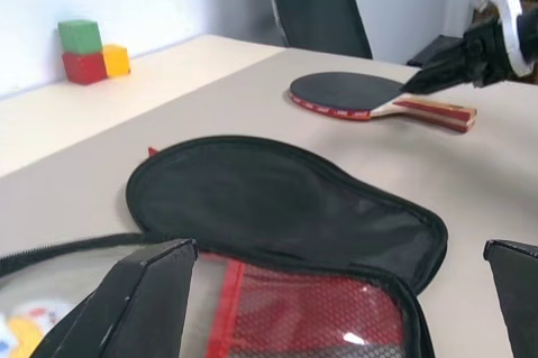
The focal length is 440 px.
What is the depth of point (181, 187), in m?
0.369
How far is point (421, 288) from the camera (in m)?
0.279
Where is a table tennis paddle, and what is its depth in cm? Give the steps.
Location: (345, 104)
Edge pixels: (290, 89), (475, 110)
Size in the image = √((475 - 290)² + (110 - 89)²) = 186 px
True size ≈ 23.6 cm
Distance from the camera = focal length · true size / size in the image = 440 · 23.6 / 186 = 55.8 cm
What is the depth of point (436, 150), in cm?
46.3
